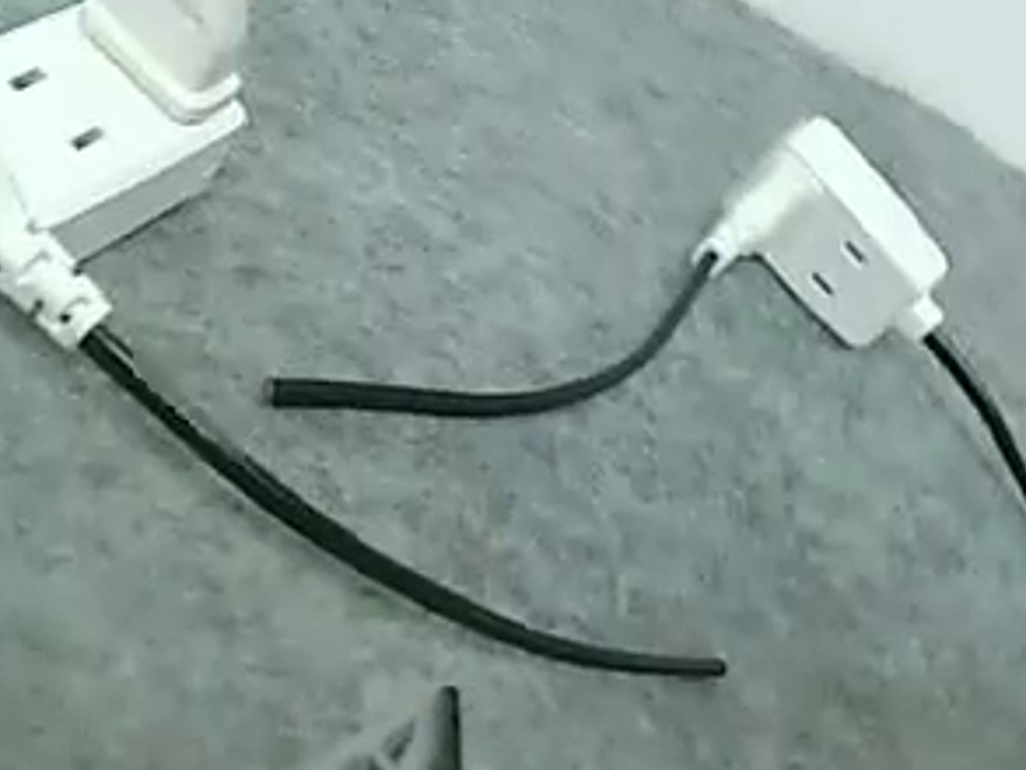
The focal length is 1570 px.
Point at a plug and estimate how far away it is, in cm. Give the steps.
Position in the image: (814, 208)
Endpoints: (751, 178), (928, 291)
Size in pixels = sqrt((928 - 751)**2 + (291 - 178)**2) = 210 px
Actual size ~ 5.0 cm
Distance = focal length * actual size / size in pixels = 1570 * 5.0 / 210 = 37.4 cm
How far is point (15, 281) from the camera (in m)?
0.208
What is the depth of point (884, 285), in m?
0.370
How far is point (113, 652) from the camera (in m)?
0.207
